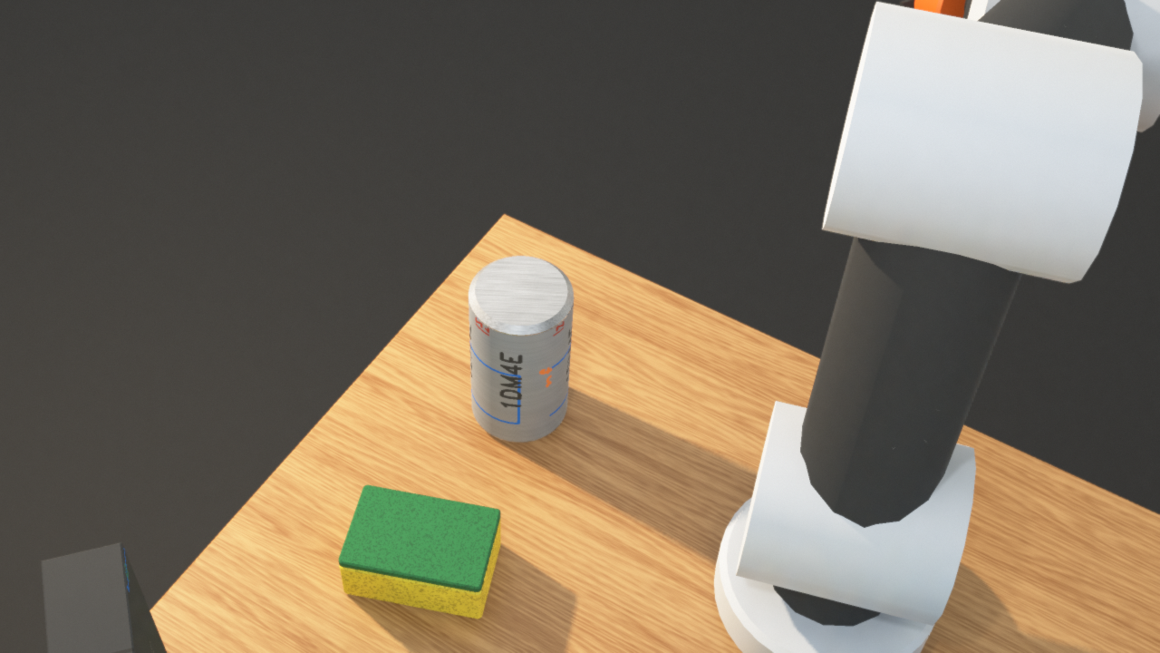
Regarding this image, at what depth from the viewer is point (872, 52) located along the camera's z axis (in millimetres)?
572

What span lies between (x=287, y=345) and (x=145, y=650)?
1.317 m

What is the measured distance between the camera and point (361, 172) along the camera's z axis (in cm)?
219.2

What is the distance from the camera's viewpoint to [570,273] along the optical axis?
40.42 inches

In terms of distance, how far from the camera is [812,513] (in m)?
0.736

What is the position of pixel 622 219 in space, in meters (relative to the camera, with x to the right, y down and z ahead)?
(0.066, -0.168, 2.150)

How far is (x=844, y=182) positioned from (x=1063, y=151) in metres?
0.089

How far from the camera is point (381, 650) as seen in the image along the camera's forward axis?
2.700 ft

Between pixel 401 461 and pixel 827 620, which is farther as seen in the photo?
pixel 401 461

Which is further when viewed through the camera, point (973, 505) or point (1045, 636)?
point (973, 505)

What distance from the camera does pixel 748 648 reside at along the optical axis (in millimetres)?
820

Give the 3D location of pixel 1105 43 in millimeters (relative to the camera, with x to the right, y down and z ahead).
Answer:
(270, -145, 700)

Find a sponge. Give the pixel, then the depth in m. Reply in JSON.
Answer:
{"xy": [420, 551], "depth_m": 0.822}

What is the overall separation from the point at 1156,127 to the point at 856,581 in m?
1.875

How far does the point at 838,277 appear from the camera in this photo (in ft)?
6.857

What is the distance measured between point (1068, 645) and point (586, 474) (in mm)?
321

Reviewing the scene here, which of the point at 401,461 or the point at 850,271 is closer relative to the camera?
the point at 850,271

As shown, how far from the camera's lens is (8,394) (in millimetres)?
1881
